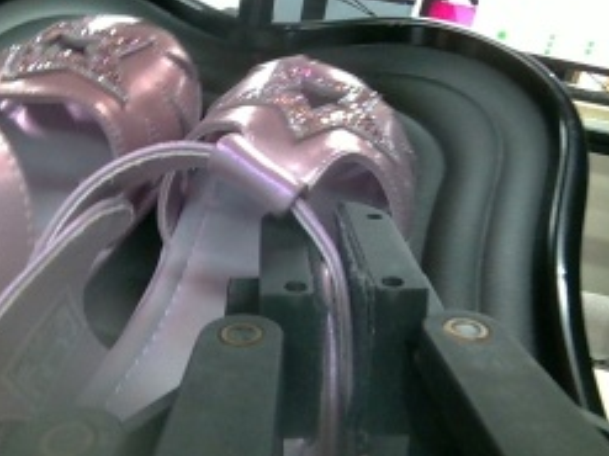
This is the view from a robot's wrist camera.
Between pixel x=363, y=134 and pixel x=568, y=82, how much farther out is the latter?
Roughly 52.7in.

I need to know: is pixel x=479, y=40 over 6in from the camera?
yes

which of pixel x=412, y=304 and pixel x=484, y=16 does the camera see from farther away
Pixel x=484, y=16 lies farther out.

